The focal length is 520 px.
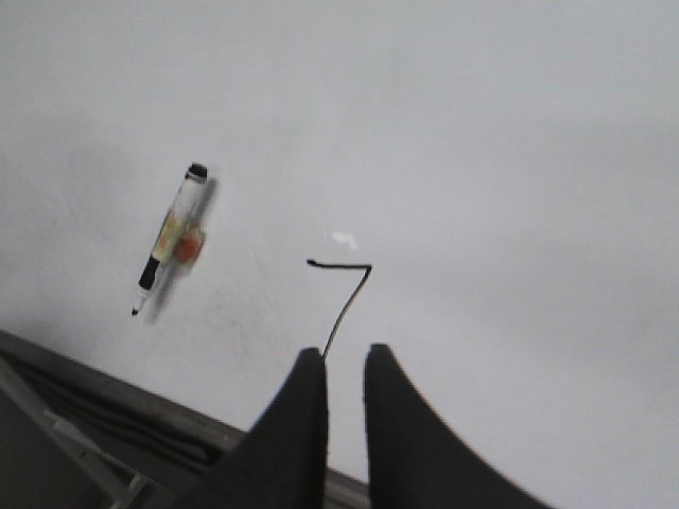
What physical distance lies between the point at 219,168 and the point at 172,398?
198mm

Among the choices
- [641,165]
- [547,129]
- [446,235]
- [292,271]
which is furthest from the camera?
[292,271]

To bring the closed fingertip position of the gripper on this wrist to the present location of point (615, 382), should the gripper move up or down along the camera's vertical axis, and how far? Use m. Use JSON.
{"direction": "down", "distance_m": 0.039}

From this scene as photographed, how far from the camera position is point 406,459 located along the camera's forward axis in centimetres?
7.0

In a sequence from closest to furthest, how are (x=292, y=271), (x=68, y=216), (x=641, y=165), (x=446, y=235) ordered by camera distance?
(x=641, y=165) < (x=446, y=235) < (x=292, y=271) < (x=68, y=216)

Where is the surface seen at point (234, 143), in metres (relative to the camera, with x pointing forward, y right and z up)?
(0.398, -0.083, 0.076)

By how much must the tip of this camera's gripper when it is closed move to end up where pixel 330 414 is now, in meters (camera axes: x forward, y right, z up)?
(0.242, -0.010, -0.086)

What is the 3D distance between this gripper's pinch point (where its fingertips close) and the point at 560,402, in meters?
0.21

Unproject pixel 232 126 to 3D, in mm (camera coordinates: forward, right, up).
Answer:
(399, -85, 90)

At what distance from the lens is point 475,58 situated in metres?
0.30

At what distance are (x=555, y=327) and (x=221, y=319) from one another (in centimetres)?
24.6

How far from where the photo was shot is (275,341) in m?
0.38

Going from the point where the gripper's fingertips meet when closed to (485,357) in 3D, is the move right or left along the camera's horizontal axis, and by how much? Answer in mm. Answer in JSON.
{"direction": "right", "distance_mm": 81}

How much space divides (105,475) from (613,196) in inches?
52.34

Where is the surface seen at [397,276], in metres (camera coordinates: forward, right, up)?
(0.330, 0.034, -0.021)

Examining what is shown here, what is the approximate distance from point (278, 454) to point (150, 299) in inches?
16.08

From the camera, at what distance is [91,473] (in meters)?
1.21

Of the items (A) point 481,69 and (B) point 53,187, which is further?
(B) point 53,187

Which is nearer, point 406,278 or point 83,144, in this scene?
point 406,278

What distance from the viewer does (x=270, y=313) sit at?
0.38 meters

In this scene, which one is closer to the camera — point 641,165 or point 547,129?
point 641,165

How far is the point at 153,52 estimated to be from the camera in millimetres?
439

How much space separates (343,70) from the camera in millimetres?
346

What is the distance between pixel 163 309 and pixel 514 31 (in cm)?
33.7

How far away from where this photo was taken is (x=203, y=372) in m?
0.42

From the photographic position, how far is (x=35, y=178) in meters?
0.53

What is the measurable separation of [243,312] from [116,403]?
175 mm
